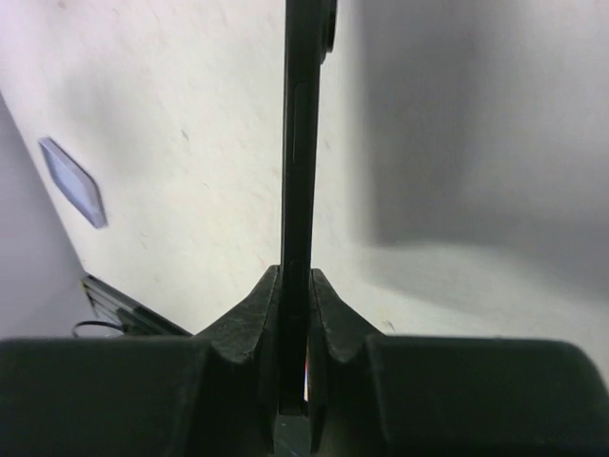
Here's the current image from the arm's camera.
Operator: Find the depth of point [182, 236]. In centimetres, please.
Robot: 34.1 cm
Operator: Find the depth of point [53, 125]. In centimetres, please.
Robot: 47.6 cm
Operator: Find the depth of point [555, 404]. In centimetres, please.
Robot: 3.0 cm
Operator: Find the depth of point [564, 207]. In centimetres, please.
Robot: 12.3 cm
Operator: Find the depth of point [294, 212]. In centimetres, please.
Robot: 10.1 cm
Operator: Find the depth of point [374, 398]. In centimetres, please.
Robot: 3.3 cm
